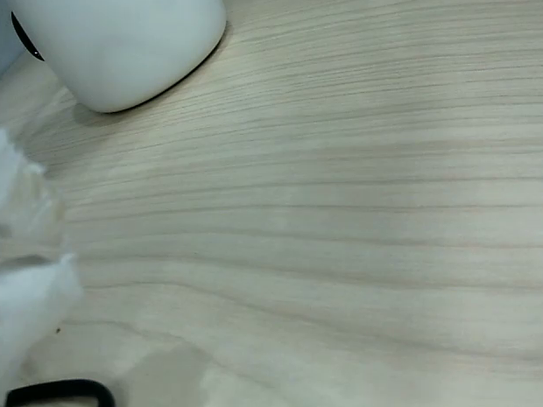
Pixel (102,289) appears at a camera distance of 9.5 cm.
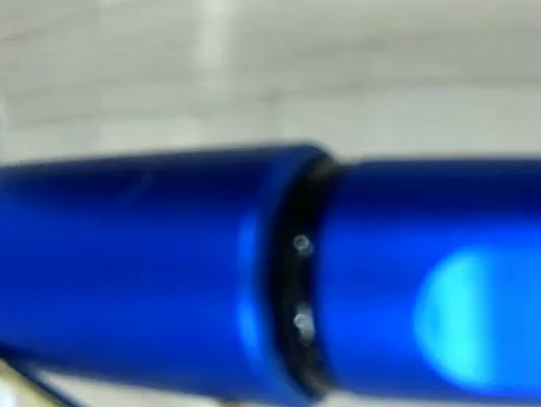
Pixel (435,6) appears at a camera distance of 6.3 cm.
